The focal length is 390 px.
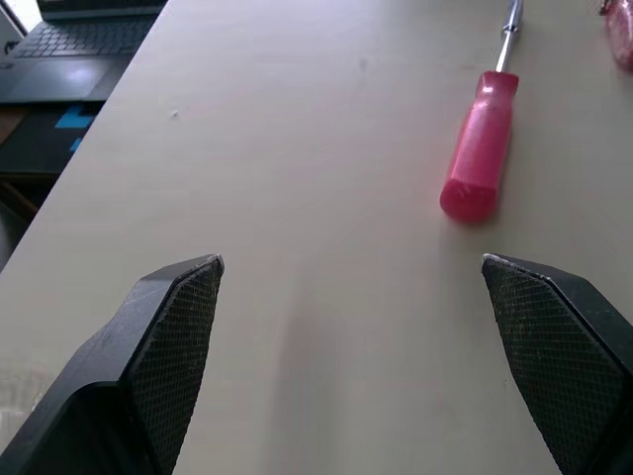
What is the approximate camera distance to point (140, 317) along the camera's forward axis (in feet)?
0.214

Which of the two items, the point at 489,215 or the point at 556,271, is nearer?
the point at 556,271

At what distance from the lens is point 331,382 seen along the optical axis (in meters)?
0.123

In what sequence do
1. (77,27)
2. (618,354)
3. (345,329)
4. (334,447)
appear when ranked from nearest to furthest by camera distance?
(618,354) < (334,447) < (345,329) < (77,27)

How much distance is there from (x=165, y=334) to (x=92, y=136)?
0.199 m

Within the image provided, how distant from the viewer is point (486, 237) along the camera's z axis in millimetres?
149

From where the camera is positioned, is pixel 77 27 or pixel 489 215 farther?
pixel 77 27

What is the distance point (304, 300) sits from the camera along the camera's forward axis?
0.457 ft

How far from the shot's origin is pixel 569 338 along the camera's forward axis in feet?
0.219

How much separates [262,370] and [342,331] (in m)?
0.029

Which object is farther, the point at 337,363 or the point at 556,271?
the point at 337,363

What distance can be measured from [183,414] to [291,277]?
0.076m

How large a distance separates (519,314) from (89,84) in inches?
27.05

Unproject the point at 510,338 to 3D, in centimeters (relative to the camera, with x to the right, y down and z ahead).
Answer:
(4.5, 2.3, 8.7)

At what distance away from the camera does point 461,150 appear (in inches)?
6.01

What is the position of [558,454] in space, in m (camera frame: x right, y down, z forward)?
(0.044, 0.039, 0.069)

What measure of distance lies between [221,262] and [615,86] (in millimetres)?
209

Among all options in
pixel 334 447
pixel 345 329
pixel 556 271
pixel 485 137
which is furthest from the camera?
pixel 485 137

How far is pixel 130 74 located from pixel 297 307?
210 mm

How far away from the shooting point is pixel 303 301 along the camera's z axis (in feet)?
0.456

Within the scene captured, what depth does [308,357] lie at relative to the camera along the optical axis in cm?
12.8

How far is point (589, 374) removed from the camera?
0.062 metres

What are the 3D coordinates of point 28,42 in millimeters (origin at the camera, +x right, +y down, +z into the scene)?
(-525, -357, 705)
